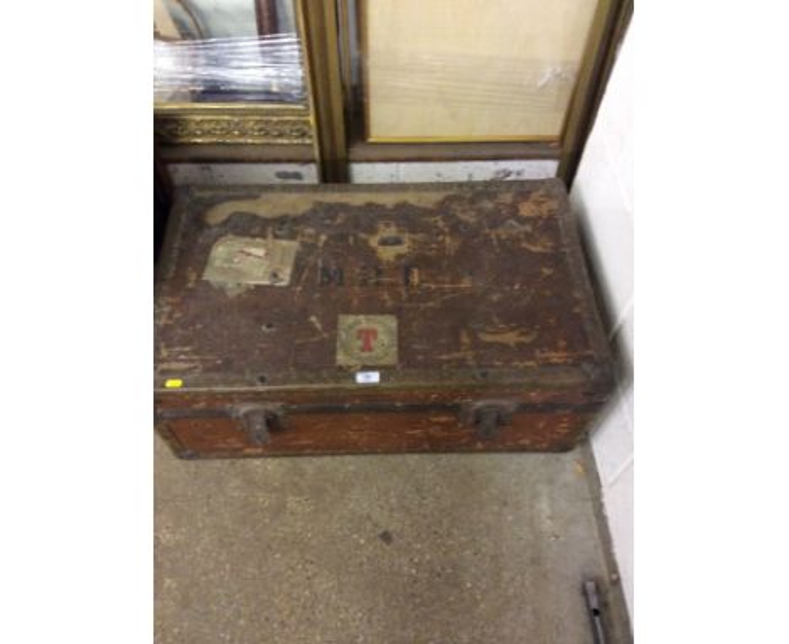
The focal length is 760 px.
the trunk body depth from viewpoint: 1.46 m
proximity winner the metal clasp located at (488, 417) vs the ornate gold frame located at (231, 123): the metal clasp
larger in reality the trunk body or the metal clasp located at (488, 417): the trunk body
